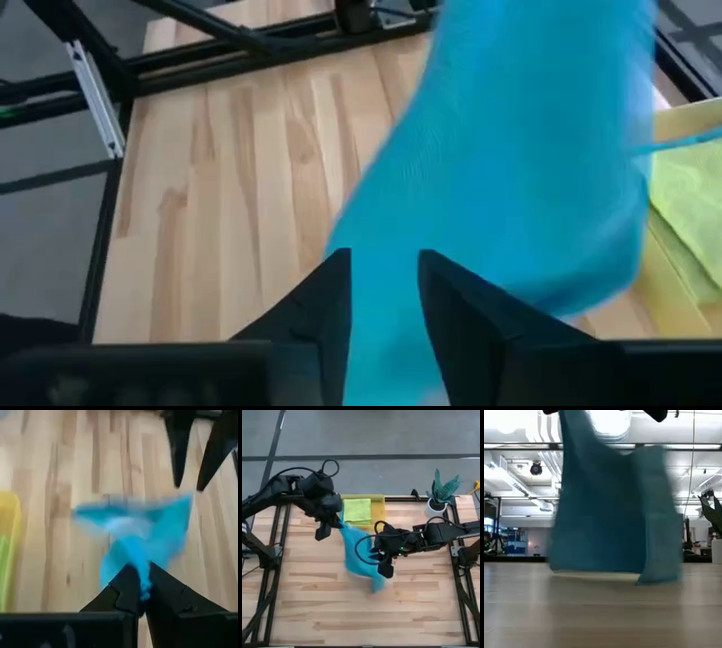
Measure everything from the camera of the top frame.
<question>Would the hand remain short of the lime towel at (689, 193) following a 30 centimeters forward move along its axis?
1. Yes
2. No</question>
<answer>2.</answer>
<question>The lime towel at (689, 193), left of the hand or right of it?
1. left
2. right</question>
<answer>2.</answer>
